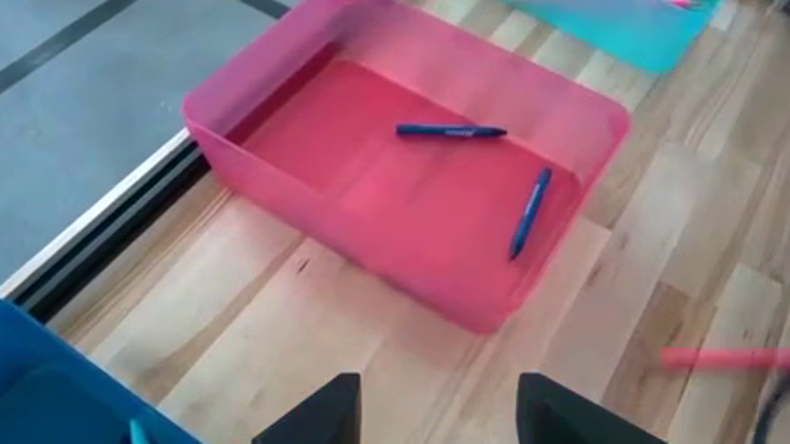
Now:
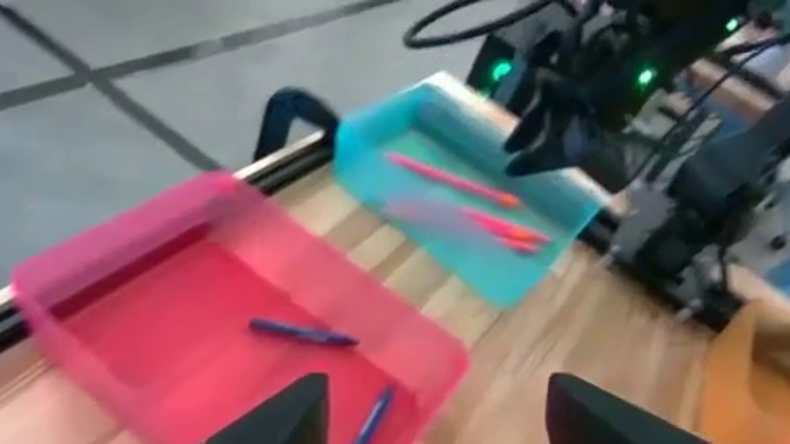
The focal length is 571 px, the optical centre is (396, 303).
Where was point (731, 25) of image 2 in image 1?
out of view
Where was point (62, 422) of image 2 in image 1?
[254, 237]
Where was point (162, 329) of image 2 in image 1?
[318, 147]
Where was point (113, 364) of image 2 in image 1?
[283, 183]
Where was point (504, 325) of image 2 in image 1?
[662, 94]
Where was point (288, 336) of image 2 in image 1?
[436, 136]
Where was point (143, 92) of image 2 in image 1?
out of view
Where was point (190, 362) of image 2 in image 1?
[350, 173]
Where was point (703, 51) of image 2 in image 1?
out of view
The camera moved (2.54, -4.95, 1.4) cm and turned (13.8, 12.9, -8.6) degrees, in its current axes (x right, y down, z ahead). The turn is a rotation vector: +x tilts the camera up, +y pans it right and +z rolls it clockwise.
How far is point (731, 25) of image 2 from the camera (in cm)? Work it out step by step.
In image 1: out of view, so can't triangulate
Estimated depth ≈ 37.7 cm
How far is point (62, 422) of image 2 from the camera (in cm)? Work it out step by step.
In image 1: (254, 237)
Lens distortion: small
Corrected for the turn = (254, 237) rotated by (-13.8, -12.9, 8.6) degrees = (110, 343)
Parallax in y = 343 − 422 = -79 px
Pixels from centre = 343 − 303 = 40 px
Depth = (focal length × move down − pixels from centre × move ahead) ÷ parallax = (571 × (-4.95) − 40 × 1.4) ÷ (-79) = (-2826.45 − 56) ÷ (-79) = -2882.45 ÷ (-79) = 36.5 cm
